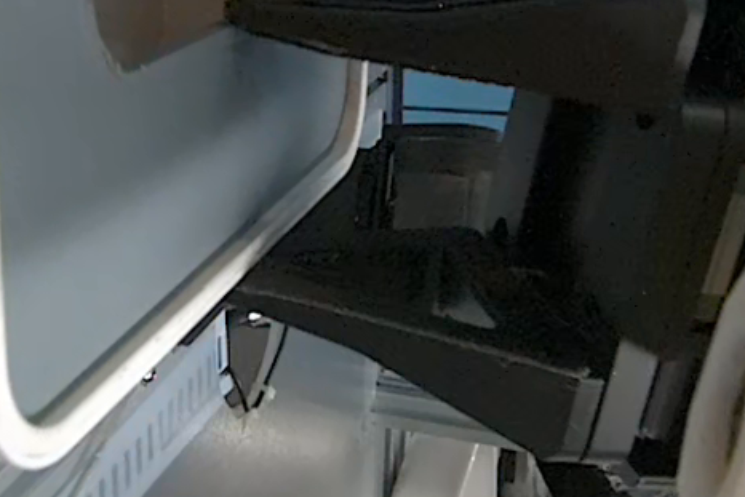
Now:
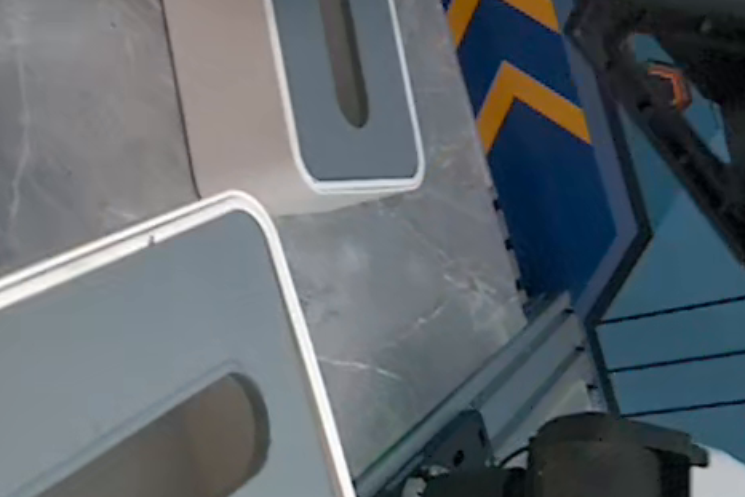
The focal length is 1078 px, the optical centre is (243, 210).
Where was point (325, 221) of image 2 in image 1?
out of view
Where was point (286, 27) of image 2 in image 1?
out of view
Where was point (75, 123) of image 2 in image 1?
out of view
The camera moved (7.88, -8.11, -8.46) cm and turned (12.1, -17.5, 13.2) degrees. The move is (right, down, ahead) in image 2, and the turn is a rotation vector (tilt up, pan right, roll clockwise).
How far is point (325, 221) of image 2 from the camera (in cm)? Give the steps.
Match in image 1: out of view, so can't triangulate
Estimated depth ≈ 58.7 cm
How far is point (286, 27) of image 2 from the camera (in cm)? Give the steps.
Match in image 1: out of view, so can't triangulate
Estimated depth ≈ 48.6 cm
